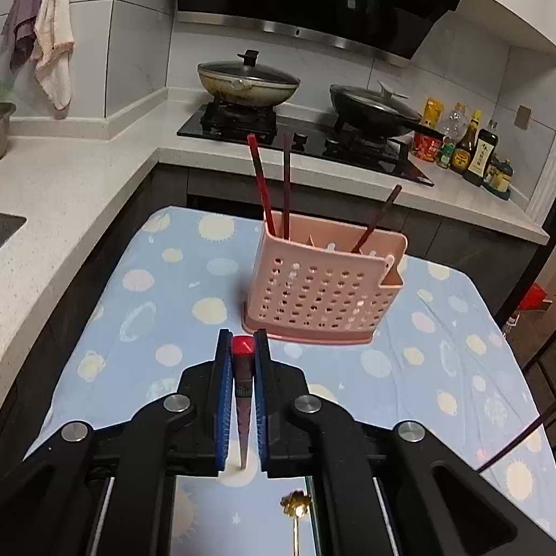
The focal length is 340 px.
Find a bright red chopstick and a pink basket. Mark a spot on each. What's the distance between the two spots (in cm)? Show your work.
Bright red chopstick: pixel (267, 211), depth ≈ 37.3 cm
Pink basket: pixel (316, 292), depth ≈ 36.8 cm
Gap in the image plane ≈ 10.6 cm
Depth gap = 37.3 - 36.8 = 0.5 cm
Straight-line distance = √(gap in the image plane² + depth gap²) = √(10.6² + 0.5²) = 10.6 cm
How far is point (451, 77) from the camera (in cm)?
107.4
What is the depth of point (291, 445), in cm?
6.5
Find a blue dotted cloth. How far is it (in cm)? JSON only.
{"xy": [439, 363], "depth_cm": 40.8}
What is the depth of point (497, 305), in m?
1.022
